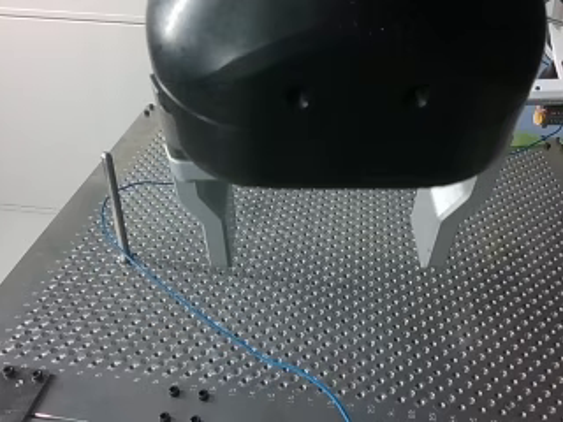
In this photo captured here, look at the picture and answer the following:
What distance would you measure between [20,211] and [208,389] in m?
1.66

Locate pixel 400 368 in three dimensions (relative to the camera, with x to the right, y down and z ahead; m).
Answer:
(0.127, 0.169, 0.568)

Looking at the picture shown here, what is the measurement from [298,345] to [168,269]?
0.21 meters

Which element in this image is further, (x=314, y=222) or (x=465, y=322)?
(x=314, y=222)

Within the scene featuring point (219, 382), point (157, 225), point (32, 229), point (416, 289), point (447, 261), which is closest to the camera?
point (219, 382)

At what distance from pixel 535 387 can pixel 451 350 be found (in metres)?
0.09

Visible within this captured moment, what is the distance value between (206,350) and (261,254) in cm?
17.8

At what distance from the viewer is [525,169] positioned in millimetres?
931

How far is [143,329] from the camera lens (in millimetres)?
605

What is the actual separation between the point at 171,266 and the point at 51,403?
0.22 m

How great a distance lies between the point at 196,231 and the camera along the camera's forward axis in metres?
0.76

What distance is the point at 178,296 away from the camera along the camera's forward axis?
25.63 inches

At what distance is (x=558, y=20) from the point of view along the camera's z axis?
0.62 meters

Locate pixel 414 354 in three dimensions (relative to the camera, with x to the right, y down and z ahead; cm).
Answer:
(14.7, 15.9, 58.6)

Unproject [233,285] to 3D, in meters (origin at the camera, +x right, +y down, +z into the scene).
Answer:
(-0.061, 0.094, 0.668)

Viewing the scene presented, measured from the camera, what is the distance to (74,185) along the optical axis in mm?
1855

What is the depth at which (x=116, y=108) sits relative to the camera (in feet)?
5.45

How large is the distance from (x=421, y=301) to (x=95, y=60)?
1.29 meters

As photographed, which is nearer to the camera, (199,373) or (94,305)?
(199,373)

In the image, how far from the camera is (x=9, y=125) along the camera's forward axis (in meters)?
1.75

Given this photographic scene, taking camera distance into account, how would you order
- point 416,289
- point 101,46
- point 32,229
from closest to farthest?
point 416,289, point 101,46, point 32,229

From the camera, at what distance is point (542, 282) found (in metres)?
0.69

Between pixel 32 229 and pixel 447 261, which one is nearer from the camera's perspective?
pixel 447 261
